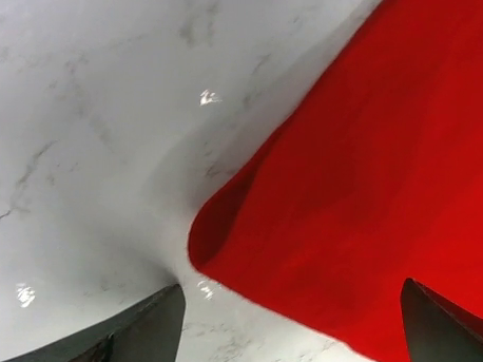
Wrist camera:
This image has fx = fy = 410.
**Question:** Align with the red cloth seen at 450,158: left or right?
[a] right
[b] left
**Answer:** a

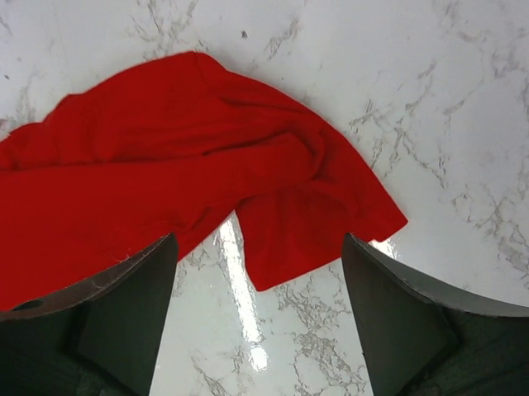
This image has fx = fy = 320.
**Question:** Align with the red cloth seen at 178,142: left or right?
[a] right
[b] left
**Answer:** b

